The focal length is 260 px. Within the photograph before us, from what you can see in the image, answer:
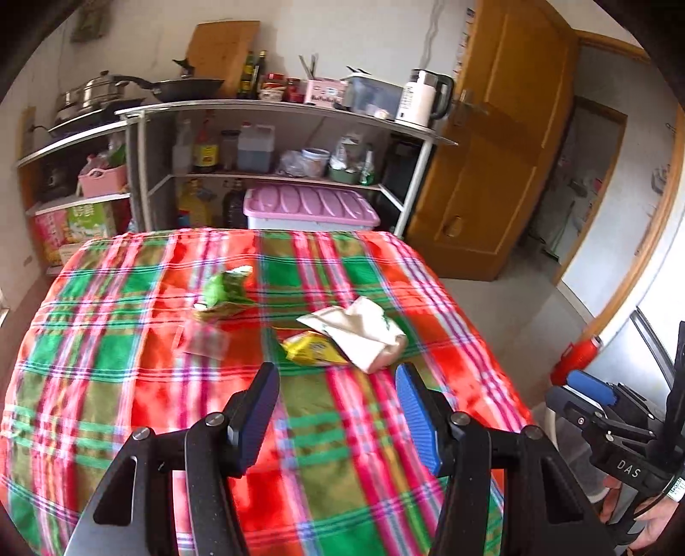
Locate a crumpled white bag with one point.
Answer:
(360, 332)

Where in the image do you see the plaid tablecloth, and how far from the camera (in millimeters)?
[129, 385], 164 millimeters

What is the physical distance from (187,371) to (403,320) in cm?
23.8

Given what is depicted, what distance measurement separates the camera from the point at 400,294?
34.3cm

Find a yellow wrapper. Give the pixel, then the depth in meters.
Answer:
[313, 349], 0.218 meters

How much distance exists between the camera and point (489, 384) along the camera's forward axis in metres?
0.25

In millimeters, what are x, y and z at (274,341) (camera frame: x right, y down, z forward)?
(-63, 40, 245)

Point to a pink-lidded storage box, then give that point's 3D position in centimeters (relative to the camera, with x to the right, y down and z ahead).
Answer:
(308, 205), at (-12.1, -36.9, 99.0)

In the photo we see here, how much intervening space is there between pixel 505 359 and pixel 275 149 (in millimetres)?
1463

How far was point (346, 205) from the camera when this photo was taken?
42.02 inches

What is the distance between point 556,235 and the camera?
102.86 inches

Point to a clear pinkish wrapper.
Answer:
(201,338)

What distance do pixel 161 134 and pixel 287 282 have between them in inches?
38.24

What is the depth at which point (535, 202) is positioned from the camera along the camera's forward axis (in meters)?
1.17

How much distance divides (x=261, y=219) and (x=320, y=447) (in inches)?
33.73

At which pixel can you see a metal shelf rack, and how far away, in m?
(278, 105), 0.599 m

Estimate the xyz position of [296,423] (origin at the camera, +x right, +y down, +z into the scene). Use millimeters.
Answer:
(-34, 96, 187)

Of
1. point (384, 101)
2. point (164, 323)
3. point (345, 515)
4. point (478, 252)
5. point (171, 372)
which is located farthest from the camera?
point (478, 252)

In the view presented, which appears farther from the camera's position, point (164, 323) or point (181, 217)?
point (181, 217)

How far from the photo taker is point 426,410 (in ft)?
0.26

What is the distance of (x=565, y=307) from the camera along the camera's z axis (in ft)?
5.52

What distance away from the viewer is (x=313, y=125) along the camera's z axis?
1.05 meters

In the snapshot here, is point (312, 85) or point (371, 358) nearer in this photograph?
point (371, 358)
